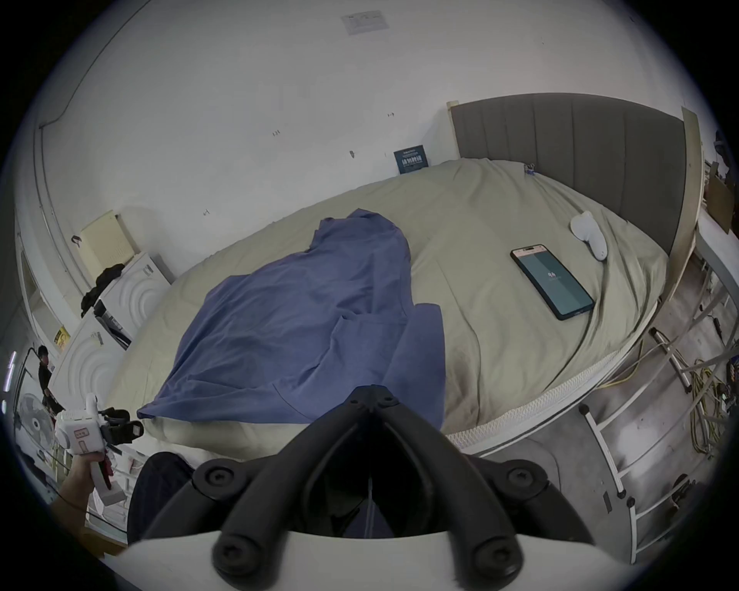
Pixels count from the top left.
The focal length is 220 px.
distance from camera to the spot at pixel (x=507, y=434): 20.0 cm
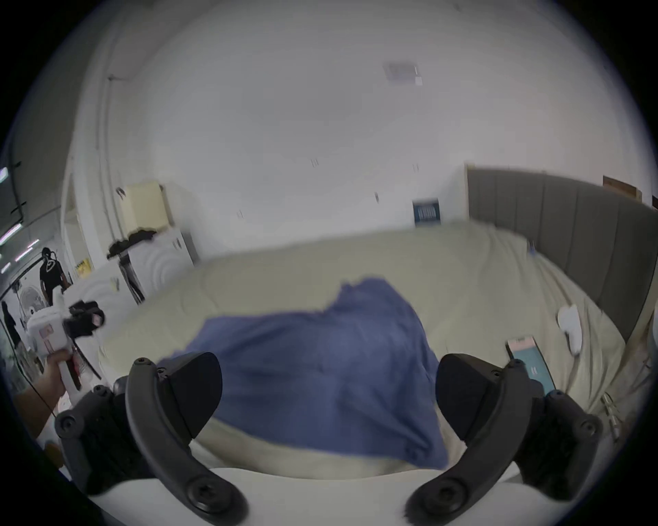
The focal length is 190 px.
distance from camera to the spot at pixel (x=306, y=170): 114.3 cm
